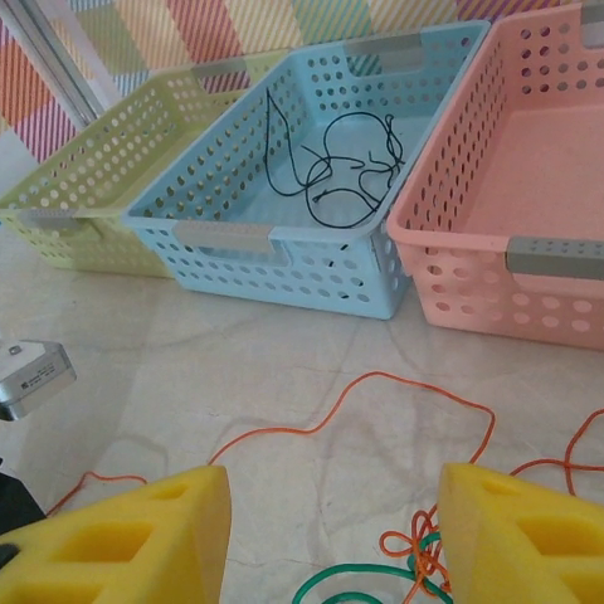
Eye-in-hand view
> Could you work out how far sideways the hand needs to shift to line up with the green basket at pixel (49, 214), in cm? Digits only. Positive means right.
-23.5
> How far do the arm's fingertips sit from the pink basket at pixel (561, 214), in cm? Digits only.
31.5
> How far ahead of the fingertips, along the approach axis, is the blue basket at pixel (232, 238), in cm? Digits only.
22.3
> How far apart sideways are the gripper tips and the blue basket at pixel (232, 238), and in what direction, in cm? Digits only. Positive means right.
-6.0
